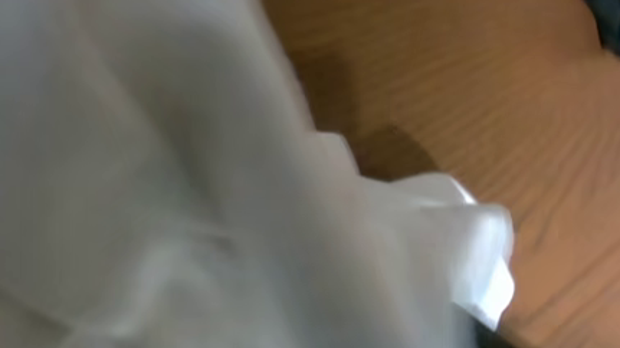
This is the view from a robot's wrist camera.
sensor-to-surface at (x=150, y=15) distance ... 9.4 cm
measured depth of the surface at (x=292, y=9) ... 12.7 cm
the surface at (x=263, y=12) minus the surface at (x=17, y=125) depth ... 3.9 cm
viewer distance to the surface at (x=266, y=305) ... 10.5 cm
the surface at (x=55, y=87)/the surface at (x=455, y=25) farther from lens ... the surface at (x=455, y=25)
